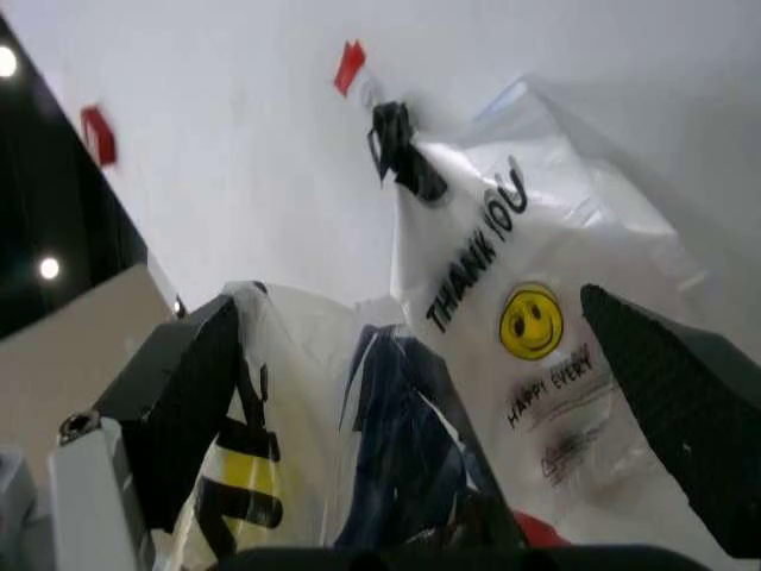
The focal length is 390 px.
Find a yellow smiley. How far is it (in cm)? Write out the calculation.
Location: (532, 318)
Edge pixels: (503, 310), (562, 334)
Size in the image = √((562 - 503)² + (334 - 310)²) = 64 px
Real size ≈ 7.3 cm
Depth = focal length · real size / size in the image = 390 · 7.3 / 64 = 44.5 cm
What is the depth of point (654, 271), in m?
0.280
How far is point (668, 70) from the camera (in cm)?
31.2
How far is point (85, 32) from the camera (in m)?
0.949
